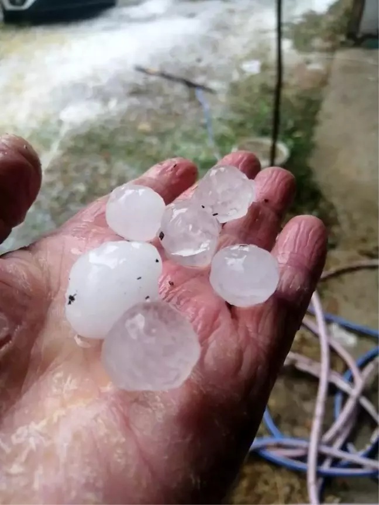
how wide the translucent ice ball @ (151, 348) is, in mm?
Approx. 33 mm
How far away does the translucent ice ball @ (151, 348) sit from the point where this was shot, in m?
Approx. 0.287 m
